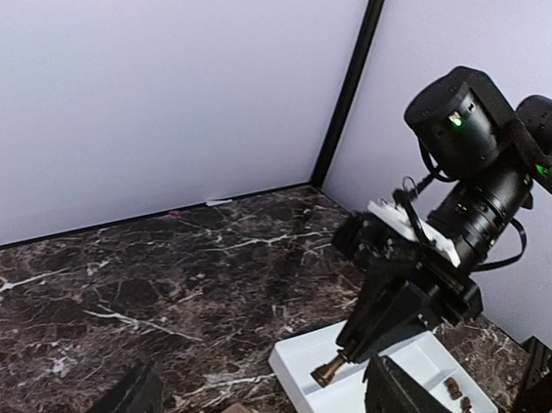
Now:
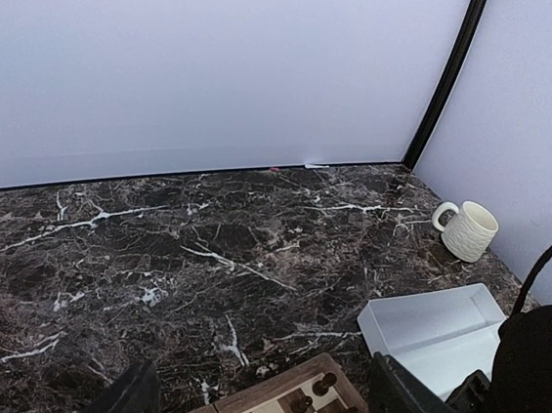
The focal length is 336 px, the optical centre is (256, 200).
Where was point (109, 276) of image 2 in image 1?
[19, 351]
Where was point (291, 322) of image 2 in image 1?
[200, 375]
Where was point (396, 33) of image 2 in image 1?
[286, 57]
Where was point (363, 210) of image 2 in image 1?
[268, 243]
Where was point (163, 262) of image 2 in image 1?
[69, 329]
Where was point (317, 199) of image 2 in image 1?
[218, 239]
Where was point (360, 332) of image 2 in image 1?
[273, 373]
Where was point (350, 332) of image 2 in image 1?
[263, 375]
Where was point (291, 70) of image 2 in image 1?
[178, 111]
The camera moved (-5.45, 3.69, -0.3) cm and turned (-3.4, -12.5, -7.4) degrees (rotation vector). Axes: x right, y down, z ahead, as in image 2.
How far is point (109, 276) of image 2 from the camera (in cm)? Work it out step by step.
In image 1: (19, 351)
Lens distortion: too large to triangulate
Depth ≈ 39.1 cm
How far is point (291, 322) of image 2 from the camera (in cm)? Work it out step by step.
In image 1: (200, 375)
Lens distortion: too large to triangulate
Depth ≈ 40.1 cm
